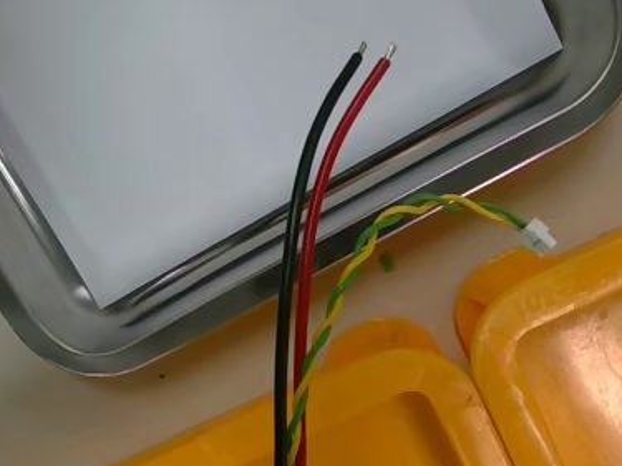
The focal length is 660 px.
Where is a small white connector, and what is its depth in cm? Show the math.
Pixel: (536, 236)
Endpoints: (525, 225), (551, 251)
Span in the image = sqrt((551 - 525)^2 + (251 - 225)^2) = 37 px
Physical span ≈ 1.4 cm
Depth = focal length * physical span / span in the image = 660 * 1.4 / 37 = 25.0 cm
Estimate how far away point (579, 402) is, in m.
0.28
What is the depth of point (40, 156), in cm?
26.8
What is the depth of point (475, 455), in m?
0.22
